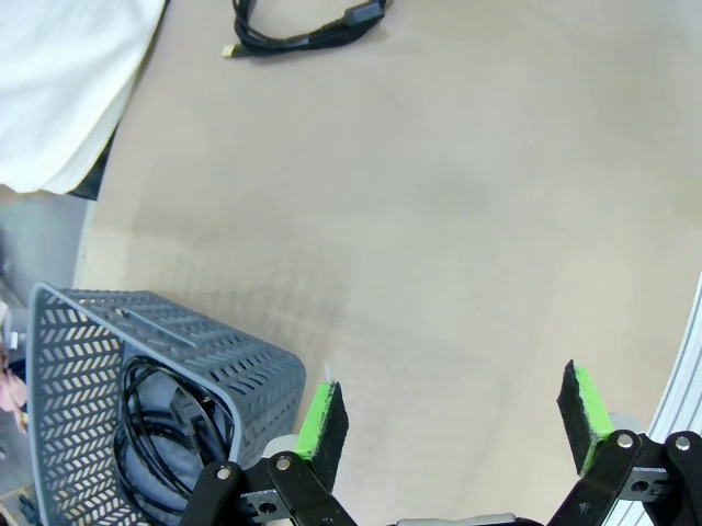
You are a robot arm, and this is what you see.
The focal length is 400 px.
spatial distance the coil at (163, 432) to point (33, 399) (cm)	14
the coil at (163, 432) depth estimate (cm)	35
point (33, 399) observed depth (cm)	26
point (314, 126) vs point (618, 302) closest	point (618, 302)
